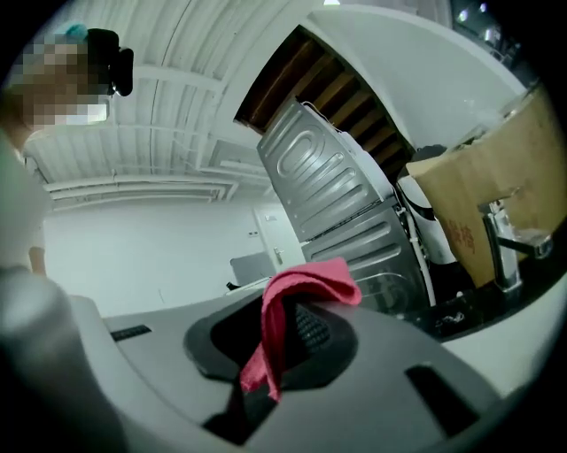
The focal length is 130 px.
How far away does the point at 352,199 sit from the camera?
52.5cm

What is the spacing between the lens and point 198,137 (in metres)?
1.35

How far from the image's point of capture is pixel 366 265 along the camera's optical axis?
497mm

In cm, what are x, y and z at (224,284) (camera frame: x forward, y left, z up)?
(170.9, 72.2, -82.3)

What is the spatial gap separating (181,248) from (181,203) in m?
0.75

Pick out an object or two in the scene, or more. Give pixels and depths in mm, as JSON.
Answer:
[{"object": "pink cloth", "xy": [306, 283], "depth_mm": 92}]

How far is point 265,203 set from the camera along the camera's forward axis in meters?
2.98

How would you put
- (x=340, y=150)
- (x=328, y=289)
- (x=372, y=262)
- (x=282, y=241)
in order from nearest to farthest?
1. (x=328, y=289)
2. (x=372, y=262)
3. (x=340, y=150)
4. (x=282, y=241)

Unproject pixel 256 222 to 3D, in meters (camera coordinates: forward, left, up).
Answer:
(2.586, 0.391, 0.059)

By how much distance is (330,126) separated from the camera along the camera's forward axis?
0.59m

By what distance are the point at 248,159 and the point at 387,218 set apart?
6.856 ft

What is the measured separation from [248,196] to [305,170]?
88.42 inches

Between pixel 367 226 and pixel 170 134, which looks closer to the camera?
pixel 367 226

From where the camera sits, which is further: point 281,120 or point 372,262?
point 281,120

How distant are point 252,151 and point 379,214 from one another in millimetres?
1981

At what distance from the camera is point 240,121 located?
4.353ft

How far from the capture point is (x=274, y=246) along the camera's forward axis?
254.7cm

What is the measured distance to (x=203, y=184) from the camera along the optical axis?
187.1cm
